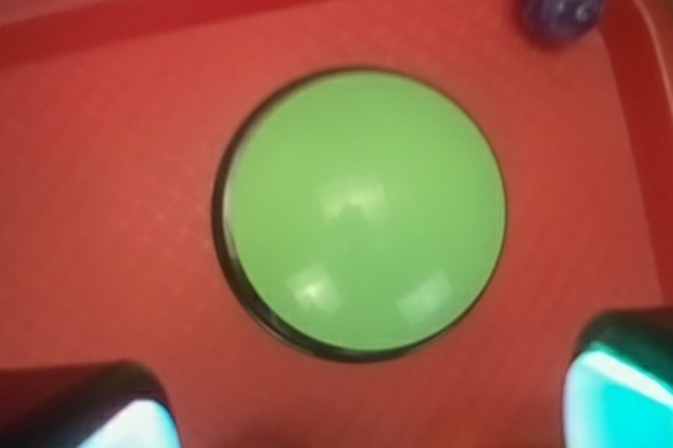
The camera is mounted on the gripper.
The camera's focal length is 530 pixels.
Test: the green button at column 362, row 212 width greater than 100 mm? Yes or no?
no
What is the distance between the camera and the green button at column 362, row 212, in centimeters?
12.8
